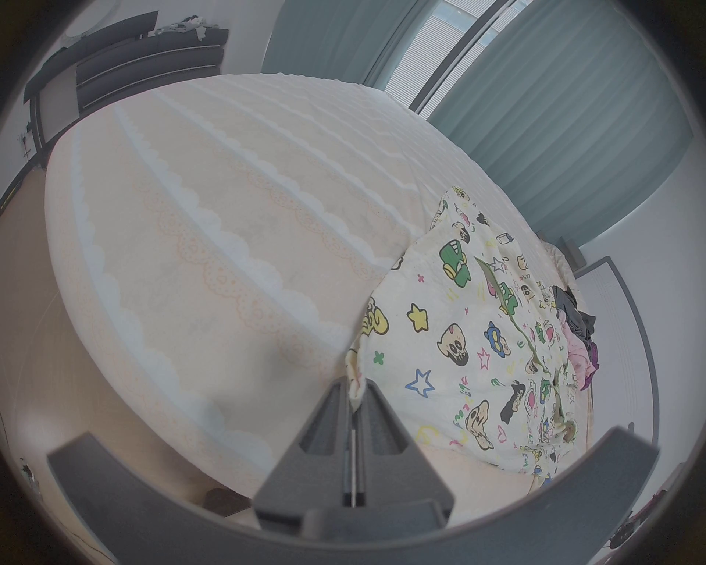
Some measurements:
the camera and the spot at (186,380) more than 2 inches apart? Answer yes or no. yes
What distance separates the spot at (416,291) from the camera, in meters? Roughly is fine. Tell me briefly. Measured from the camera, the spot at (416,291) is 0.15 meters away.
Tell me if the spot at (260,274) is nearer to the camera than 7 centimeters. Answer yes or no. no
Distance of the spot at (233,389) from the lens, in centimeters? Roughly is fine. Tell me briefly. From the lens, the spot at (233,389) is about 8 centimeters away.
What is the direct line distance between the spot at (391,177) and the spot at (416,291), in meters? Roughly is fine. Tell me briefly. The spot at (416,291) lies at a distance from the spot at (391,177) of about 0.18 meters.
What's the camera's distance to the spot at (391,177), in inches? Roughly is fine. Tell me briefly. The z-distance from the camera to the spot at (391,177) is 10 inches.
